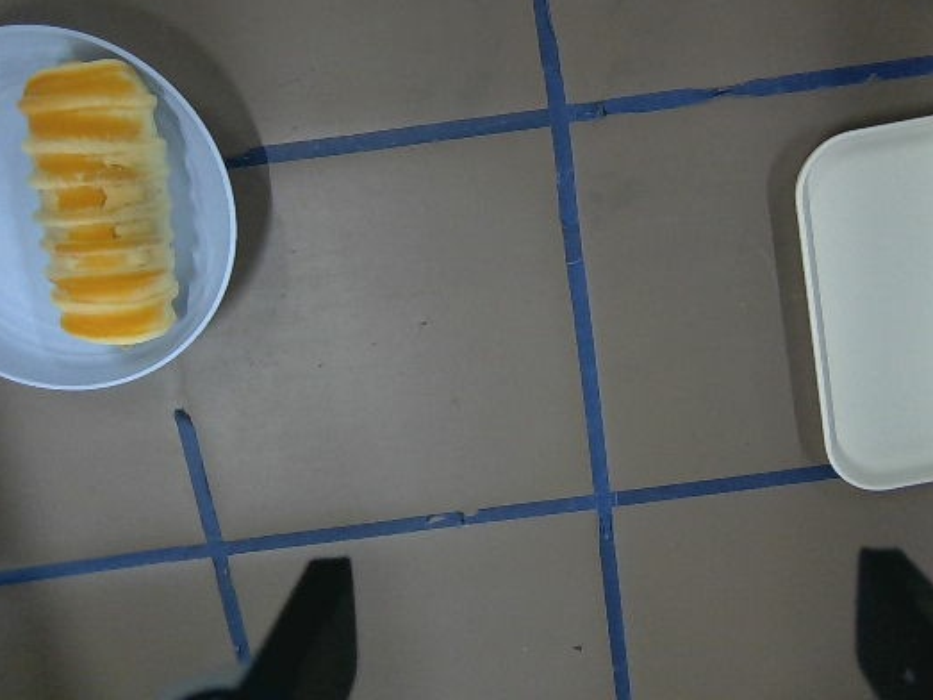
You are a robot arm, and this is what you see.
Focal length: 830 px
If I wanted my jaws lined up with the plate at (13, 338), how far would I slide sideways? left by 31.5 cm
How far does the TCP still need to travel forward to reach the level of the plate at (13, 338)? 30.9 cm
